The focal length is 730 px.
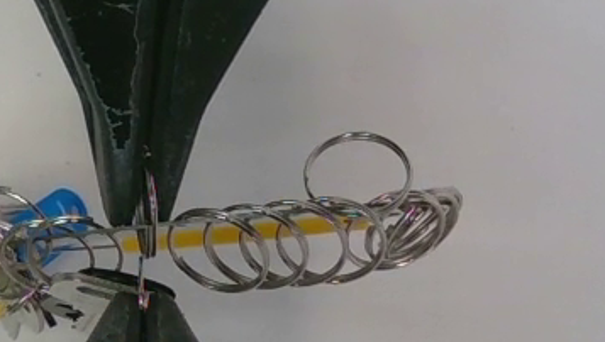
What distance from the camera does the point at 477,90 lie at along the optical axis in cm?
44.4

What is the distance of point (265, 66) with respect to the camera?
35.5cm

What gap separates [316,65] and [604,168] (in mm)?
232

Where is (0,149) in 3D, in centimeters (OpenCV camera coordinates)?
(-11.8, -0.9, 27.1)

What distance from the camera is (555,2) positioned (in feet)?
1.621

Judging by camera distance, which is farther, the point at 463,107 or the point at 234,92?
the point at 463,107

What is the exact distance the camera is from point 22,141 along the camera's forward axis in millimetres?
277

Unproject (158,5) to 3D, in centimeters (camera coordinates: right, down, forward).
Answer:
(-2.2, -2.5, 10.9)

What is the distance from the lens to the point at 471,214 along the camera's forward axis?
17.01 inches

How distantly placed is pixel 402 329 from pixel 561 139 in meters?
0.172

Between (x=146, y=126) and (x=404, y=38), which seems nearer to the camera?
(x=146, y=126)

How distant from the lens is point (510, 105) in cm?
46.0

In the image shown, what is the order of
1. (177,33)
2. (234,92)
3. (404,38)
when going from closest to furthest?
(177,33) → (234,92) → (404,38)

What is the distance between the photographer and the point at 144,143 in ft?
0.438

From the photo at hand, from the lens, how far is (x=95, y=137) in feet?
0.445

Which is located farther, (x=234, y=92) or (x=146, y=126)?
(x=234, y=92)

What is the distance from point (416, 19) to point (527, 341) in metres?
0.196

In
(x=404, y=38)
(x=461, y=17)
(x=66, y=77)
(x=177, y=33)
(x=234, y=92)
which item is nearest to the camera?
(x=177, y=33)

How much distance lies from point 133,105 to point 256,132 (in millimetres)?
224

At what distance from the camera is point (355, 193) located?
0.380 meters

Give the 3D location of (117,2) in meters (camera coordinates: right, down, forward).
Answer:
(-0.027, -0.025, 0.105)

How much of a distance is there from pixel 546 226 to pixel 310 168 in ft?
0.582

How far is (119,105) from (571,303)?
0.415 m
